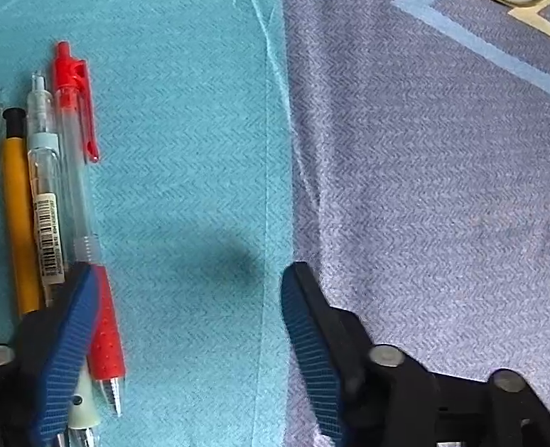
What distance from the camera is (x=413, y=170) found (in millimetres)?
156

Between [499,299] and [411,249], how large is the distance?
0.04 meters

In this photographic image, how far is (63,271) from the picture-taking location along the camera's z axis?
129mm

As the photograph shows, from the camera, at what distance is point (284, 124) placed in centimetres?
15.5

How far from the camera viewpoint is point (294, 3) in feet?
0.54

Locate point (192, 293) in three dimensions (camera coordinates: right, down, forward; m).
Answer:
(-0.027, 0.023, 0.141)

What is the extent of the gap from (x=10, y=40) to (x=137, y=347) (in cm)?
14.0

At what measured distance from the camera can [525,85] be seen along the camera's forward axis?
0.552 feet

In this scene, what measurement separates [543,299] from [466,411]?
10.0 centimetres

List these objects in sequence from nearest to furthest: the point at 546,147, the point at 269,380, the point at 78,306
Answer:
the point at 78,306, the point at 269,380, the point at 546,147

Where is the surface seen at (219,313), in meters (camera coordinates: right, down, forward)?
(-0.017, 0.029, 0.141)

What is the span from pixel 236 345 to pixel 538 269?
12.0 centimetres

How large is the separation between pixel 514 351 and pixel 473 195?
63 millimetres

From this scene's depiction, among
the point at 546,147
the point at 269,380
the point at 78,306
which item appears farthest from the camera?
the point at 546,147

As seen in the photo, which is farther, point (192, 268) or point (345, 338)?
point (192, 268)

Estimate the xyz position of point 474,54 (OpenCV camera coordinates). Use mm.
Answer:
(91, -69, 169)

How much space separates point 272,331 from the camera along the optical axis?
0.464ft

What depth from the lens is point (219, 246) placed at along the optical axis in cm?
14.5

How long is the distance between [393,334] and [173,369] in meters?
0.07

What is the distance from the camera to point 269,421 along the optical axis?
0.14 m

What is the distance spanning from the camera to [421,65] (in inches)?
6.48

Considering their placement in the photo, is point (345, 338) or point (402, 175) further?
point (402, 175)
